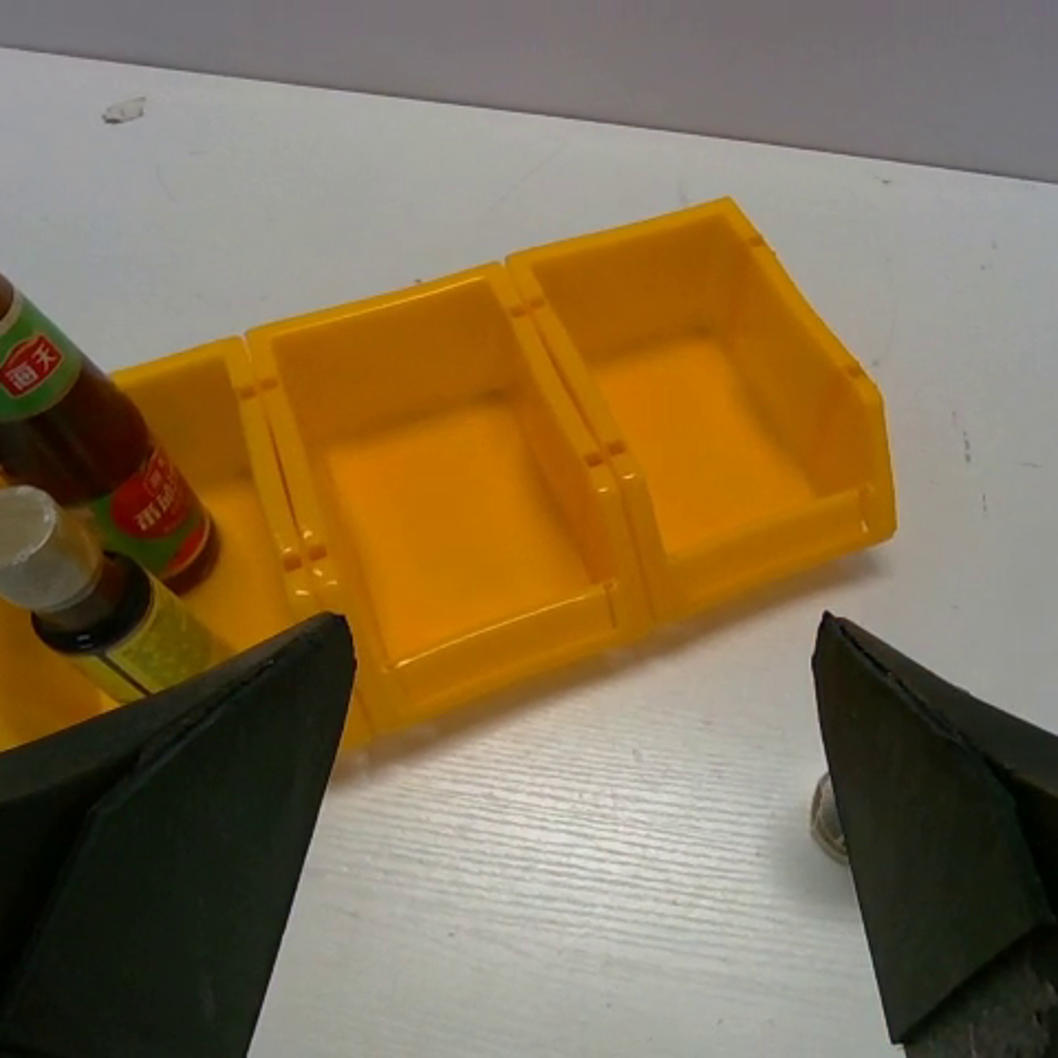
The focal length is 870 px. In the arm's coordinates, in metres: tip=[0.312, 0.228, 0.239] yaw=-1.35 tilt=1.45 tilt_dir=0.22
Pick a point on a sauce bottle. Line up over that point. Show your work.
Sauce bottle: at (60, 430)
Spot straight below the gripper: (602, 889)
Error right in the picture ~ -0.190 m
Error up in the picture ~ 0.126 m
Picture right, in the arm's axes = (cos(yaw), sin(yaw)) = (cos(-1.35), sin(-1.35)) = (0.219, -0.976)
Picture up, in the arm's axes = (-sin(yaw), cos(yaw)) = (0.976, 0.219)
Move = error right * picture right + error up * picture up = -0.190 * (0.219, -0.976) + 0.126 * (0.976, 0.219) = (0.081, 0.213) m
New position = tip + move = (0.312, 0.228) + (0.081, 0.213) = (0.393, 0.441) m
Distance to move = sqrt(0.081**2 + 0.213**2) = 0.228 m
Already lined up (within 0.02 m)? 0.228 >= 0.02, so no
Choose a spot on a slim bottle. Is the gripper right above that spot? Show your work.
Slim bottle: at (100, 611)
Spot straight below the gripper: (602, 889)
Error right in the picture ~ -0.157 m
Error up in the picture ~ 0.059 m
Picture right, in the arm's axes = (cos(yaw), sin(yaw)) = (cos(-1.35), sin(-1.35)) = (0.219, -0.976)
Picture up, in the arm's axes = (-sin(yaw), cos(yaw)) = (0.976, 0.219)
Move = error right * picture right + error up * picture up = -0.157 * (0.219, -0.976) + 0.059 * (0.976, 0.219) = (0.023, 0.166) m
New position = tip + move = (0.312, 0.228) + (0.023, 0.166) = (0.335, 0.394) m
Distance to move = sqrt(0.023**2 + 0.166**2) = 0.168 m
Lined up (within 0.02 m)? 0.168 >= 0.02, so no
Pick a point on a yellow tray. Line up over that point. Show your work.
Yellow tray: at (497, 428)
Spot straight below the gripper: (602, 889)
Error right in the picture ~ -0.058 m
Error up in the picture ~ 0.221 m
Picture right, in the arm's axes = (cos(yaw), sin(yaw)) = (cos(-1.35), sin(-1.35)) = (0.219, -0.976)
Picture up, in the arm's axes = (-sin(yaw), cos(yaw)) = (0.976, 0.219)
Move = error right * picture right + error up * picture up = -0.058 * (0.219, -0.976) + 0.221 * (0.976, 0.219) = (0.203, 0.105) m
New position = tip + move = (0.312, 0.228) + (0.203, 0.105) = (0.515, 0.333) m
Distance to move = sqrt(0.203**2 + 0.105**2) = 0.229 m
Already lined up (within 0.02 m)? 0.229 >= 0.02, so no
